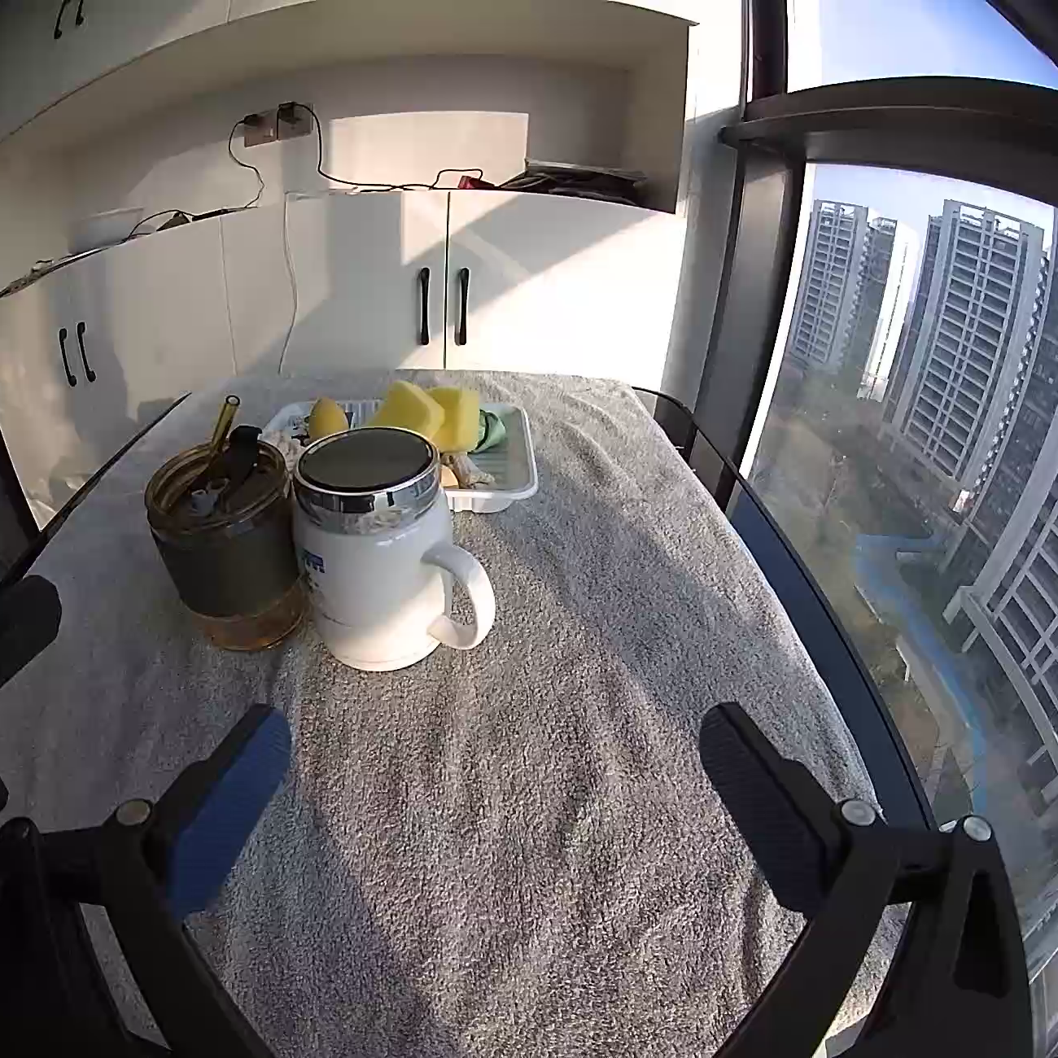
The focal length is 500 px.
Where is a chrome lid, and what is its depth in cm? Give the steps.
Pixel: (371, 479)
Opposite edges: (294, 480), (439, 480)
Size in pixels = 439 - 294 = 145 px
Actual size ≈ 7.1 cm
Distance = focal length * actual size / size in pixels = 500 * 7.1 / 145 = 24.5 cm
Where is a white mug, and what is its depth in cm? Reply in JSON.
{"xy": [371, 519], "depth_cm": 22.7}
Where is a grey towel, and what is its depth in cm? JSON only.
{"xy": [498, 854], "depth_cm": 20.6}
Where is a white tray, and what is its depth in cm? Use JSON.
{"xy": [512, 461], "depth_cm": 46.5}
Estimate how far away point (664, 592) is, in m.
0.352
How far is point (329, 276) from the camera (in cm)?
67.6
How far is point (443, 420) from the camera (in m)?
0.417
